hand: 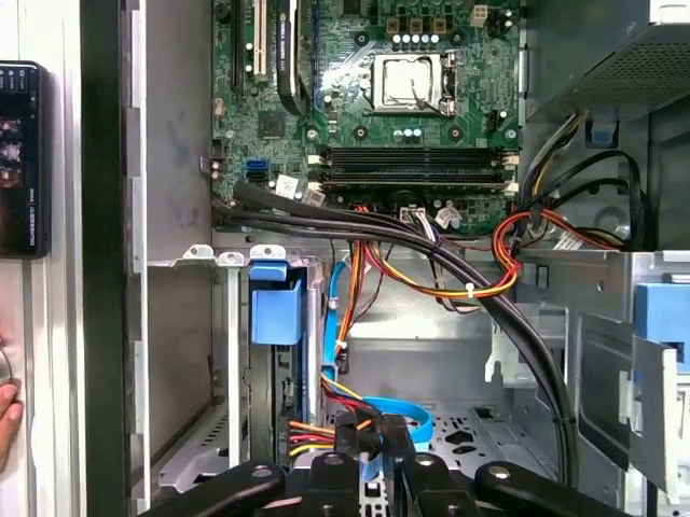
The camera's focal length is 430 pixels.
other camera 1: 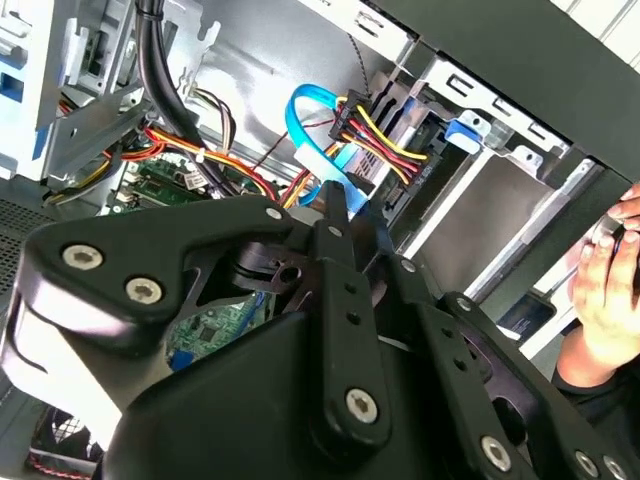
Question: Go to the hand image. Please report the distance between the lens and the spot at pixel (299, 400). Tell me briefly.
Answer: 0.217m or so.

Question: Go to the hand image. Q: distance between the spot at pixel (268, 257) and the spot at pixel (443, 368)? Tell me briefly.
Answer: I get 0.218m.

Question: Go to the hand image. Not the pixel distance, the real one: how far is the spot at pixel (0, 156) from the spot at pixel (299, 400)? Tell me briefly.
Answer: That's roughly 0.343m.

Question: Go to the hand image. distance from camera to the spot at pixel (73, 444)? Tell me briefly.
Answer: That's 0.377m.

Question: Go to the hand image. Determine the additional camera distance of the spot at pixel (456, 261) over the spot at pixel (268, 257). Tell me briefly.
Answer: Just about 0.071m.

